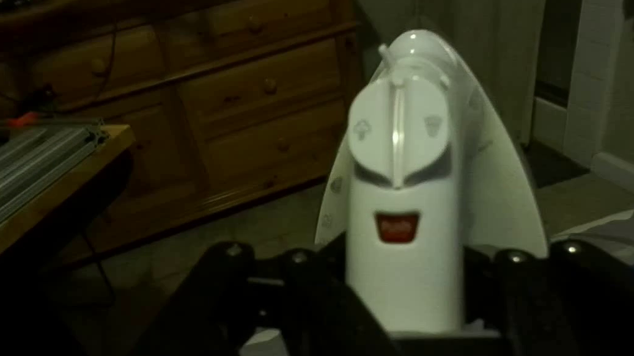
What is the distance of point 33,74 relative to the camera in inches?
48.69

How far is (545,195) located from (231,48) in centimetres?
114.4

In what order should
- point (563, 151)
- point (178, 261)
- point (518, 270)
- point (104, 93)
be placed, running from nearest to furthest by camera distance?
1. point (518, 270)
2. point (104, 93)
3. point (178, 261)
4. point (563, 151)

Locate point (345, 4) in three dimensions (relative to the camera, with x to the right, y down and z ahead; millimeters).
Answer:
(91, -569, 1474)

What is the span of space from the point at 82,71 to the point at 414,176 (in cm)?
138.6

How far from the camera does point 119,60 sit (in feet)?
4.25

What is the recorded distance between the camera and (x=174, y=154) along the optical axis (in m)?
1.49

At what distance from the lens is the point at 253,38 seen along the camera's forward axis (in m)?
1.42

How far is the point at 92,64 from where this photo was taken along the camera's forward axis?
127.7cm

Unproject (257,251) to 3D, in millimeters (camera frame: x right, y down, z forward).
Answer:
(-199, 248, 1494)

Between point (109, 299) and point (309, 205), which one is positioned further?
point (309, 205)

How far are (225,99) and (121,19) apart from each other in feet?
1.25

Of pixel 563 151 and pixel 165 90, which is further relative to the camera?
pixel 563 151

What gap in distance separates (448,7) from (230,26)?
88.3 cm

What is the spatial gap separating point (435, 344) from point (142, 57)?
4.573ft

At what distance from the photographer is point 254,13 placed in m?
1.38

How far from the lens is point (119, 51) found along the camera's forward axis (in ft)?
4.22

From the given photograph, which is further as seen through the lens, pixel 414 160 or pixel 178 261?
pixel 178 261

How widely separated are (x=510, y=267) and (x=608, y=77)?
5.244 ft

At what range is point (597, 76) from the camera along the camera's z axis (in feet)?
4.82

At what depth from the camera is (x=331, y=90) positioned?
1592mm

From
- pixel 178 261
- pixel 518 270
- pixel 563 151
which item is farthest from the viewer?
pixel 563 151

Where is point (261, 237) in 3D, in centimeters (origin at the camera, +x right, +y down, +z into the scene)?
(-19.2, 20.7, 155.5)
